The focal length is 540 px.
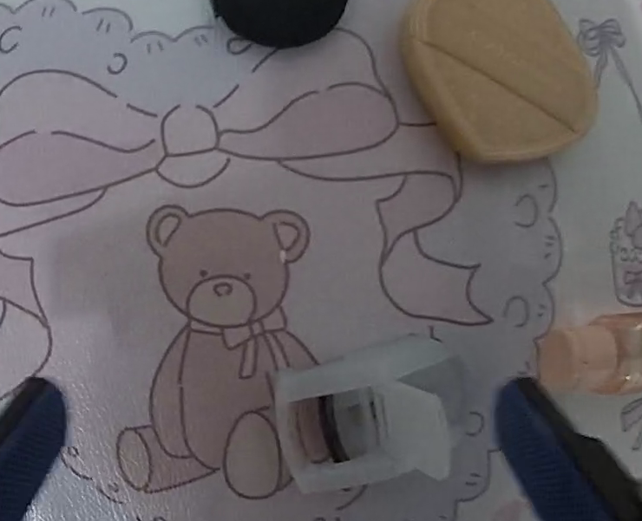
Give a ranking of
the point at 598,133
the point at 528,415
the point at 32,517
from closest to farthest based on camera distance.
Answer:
the point at 528,415, the point at 32,517, the point at 598,133

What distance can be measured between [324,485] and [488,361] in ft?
0.210

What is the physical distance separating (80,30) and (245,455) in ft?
0.445

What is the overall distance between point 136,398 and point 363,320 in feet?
0.227

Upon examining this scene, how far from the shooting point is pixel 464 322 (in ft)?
0.532

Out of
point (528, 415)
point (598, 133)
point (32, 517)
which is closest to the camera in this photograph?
point (528, 415)

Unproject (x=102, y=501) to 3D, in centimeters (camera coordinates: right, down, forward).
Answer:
(-6.3, 7.3, 13.8)

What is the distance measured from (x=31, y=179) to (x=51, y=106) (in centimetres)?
2.2

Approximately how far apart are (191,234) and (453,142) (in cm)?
8.0

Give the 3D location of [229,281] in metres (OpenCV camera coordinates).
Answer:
(-0.025, 0.006, 0.147)

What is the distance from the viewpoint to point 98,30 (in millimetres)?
139

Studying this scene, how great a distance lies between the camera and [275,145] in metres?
0.150

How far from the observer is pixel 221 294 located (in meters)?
0.147

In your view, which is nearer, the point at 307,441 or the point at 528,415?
the point at 528,415

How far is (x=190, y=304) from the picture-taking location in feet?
0.475

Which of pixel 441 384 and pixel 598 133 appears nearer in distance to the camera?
pixel 441 384

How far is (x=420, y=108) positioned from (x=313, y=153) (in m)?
0.038

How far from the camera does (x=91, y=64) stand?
0.139 meters

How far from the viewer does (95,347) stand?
0.139 metres

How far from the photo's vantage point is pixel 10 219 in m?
0.134

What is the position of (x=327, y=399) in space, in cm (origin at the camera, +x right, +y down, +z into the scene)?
(0.2, 3.7, 14.1)

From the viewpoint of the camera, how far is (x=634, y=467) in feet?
0.591
